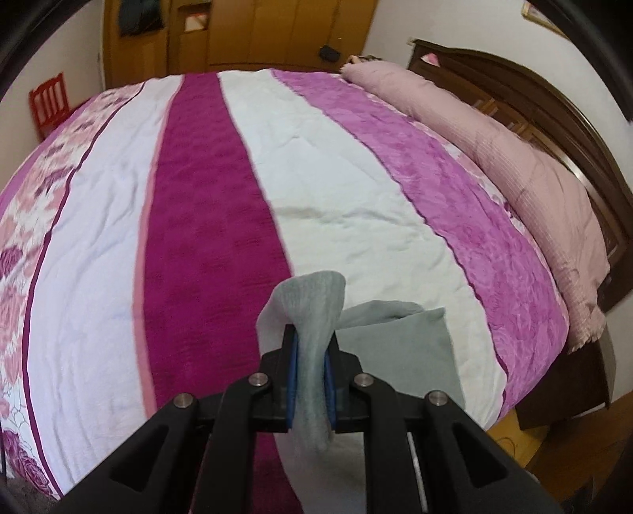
How far away from the viewer does the spot at pixel (505, 217) sit? No need to be exact. Tell me briefly.
From where the picture was taken, the spot at pixel (505, 217) is about 52 centimeters away.
How far away from the viewer does the spot at pixel (110, 266) sit? No need to be exact. Tell me briefly.
From where the picture was taken, the spot at pixel (110, 266) is about 24 centimeters away.
How far away from the viewer does the spot at pixel (261, 468) sit? No need to be exact. Tell me briefly.
From where the picture was taken, the spot at pixel (261, 468) is about 16 centimeters away.
How far away from the viewer does the spot at pixel (259, 180) sit? No need to be exact. Tell me briefly.
From where the picture was taken, the spot at pixel (259, 180) is about 38 centimeters away.
How far away from the viewer does the spot at pixel (223, 102) sit? No need to be exact. Tell me briefly.
From where the picture was taken, the spot at pixel (223, 102) is about 58 centimeters away.
How far away from the viewer does the spot at pixel (338, 247) sit? No need to be exact. Tell me briefly.
From where the picture was taken, the spot at pixel (338, 247) is about 33 centimeters away.
